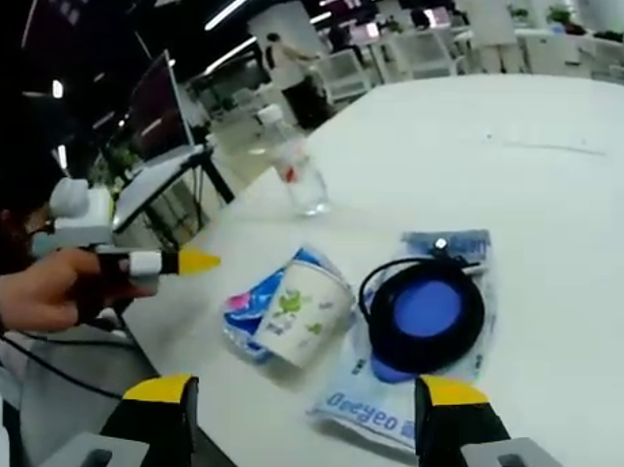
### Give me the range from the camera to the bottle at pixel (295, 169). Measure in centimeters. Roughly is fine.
40 cm

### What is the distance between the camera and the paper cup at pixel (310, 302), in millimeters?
239 mm

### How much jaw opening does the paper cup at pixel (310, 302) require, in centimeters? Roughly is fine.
6 cm

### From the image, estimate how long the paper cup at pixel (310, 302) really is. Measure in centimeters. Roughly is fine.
8 cm

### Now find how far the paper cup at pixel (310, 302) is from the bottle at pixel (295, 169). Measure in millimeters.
225 mm

